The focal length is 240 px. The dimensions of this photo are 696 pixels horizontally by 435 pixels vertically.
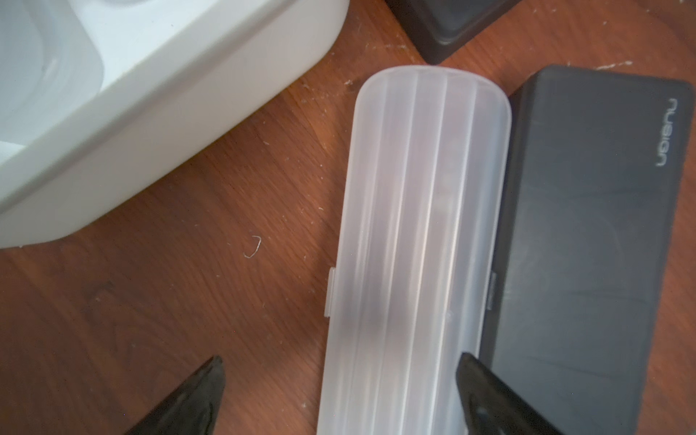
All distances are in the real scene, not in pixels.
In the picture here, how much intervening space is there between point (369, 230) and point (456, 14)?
10.3 cm

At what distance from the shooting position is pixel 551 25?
129mm

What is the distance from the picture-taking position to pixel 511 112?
124 mm

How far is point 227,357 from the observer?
0.487ft

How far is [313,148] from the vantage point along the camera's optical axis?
0.140m

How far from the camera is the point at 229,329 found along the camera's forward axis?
0.148 m

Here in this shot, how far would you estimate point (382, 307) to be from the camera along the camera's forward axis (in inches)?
5.38

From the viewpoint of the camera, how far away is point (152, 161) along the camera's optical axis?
103 mm

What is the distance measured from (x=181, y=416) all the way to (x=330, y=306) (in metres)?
0.080

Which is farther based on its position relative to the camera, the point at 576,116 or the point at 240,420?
the point at 240,420

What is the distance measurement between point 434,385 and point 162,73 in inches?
6.89

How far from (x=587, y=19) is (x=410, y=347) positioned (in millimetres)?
189

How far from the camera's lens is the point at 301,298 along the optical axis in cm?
14.4

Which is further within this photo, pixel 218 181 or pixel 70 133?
pixel 218 181

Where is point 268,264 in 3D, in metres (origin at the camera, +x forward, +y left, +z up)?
(0.144, 0.044, -0.022)

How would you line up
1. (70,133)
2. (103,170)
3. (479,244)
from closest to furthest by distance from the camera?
1. (70,133)
2. (103,170)
3. (479,244)

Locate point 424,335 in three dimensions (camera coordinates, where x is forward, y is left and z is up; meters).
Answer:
(0.137, -0.046, -0.058)
